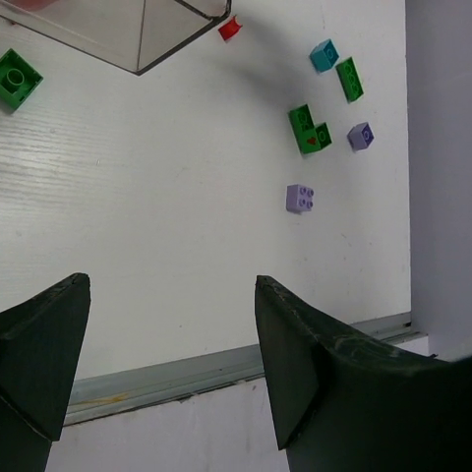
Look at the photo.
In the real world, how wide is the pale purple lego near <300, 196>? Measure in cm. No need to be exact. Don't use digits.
four centimetres
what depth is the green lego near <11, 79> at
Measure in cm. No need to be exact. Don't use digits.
thirty-one centimetres
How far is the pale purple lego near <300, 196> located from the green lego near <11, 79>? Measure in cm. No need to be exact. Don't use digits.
thirty-seven centimetres
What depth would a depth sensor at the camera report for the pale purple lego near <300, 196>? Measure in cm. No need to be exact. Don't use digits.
fifty-two centimetres
